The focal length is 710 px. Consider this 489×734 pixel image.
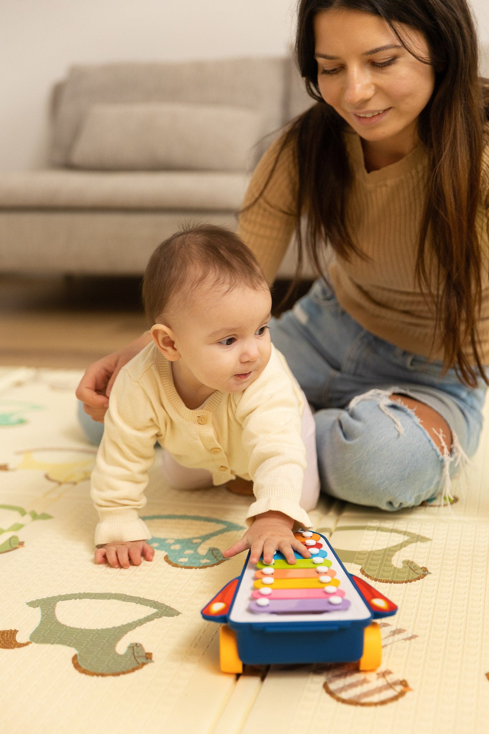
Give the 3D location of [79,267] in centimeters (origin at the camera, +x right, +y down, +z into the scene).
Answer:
(-53, -32, 229)

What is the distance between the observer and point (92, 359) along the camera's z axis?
1.76 meters

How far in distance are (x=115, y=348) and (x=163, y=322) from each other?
44.9 inches

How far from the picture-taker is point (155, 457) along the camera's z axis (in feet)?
3.69

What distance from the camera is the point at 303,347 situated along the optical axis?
3.78 feet

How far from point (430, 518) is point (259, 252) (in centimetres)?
46

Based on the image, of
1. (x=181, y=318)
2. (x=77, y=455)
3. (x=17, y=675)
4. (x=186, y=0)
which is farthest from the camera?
(x=186, y=0)

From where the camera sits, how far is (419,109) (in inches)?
32.4

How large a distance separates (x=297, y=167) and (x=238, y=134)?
1.56 meters

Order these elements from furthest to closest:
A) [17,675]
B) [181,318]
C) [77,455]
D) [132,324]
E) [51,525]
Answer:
[132,324] > [77,455] > [51,525] > [181,318] > [17,675]

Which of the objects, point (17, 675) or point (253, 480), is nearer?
point (17, 675)

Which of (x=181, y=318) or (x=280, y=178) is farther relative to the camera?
(x=280, y=178)

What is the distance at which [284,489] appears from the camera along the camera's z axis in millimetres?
719

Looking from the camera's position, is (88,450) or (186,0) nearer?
(88,450)

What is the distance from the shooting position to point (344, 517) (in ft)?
2.97

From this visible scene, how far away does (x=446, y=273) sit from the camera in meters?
0.90

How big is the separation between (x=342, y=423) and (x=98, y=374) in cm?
33

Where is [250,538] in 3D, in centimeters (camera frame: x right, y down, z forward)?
(1, 17, 69)

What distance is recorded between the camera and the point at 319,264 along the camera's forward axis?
1.04 meters

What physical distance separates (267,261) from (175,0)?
7.28ft

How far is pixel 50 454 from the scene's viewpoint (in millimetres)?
1128

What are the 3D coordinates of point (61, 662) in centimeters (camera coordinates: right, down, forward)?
(-16, 25, 61)

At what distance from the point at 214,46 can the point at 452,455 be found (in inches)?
95.4
